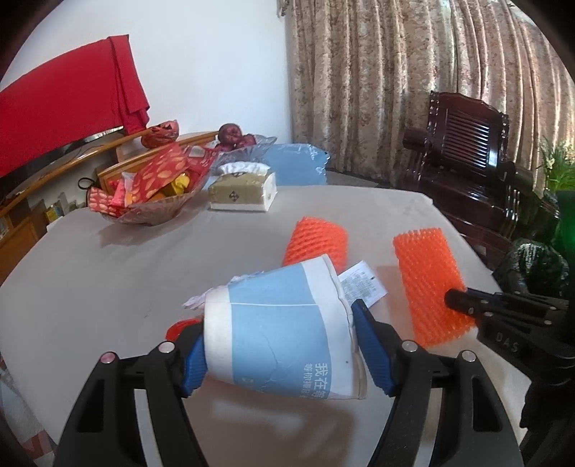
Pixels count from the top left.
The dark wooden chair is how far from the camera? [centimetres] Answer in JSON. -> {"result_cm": 114.2}
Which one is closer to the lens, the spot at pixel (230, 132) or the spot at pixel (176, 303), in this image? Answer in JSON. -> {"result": "spot at pixel (176, 303)"}
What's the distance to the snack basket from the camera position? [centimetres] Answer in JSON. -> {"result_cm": 32.4}
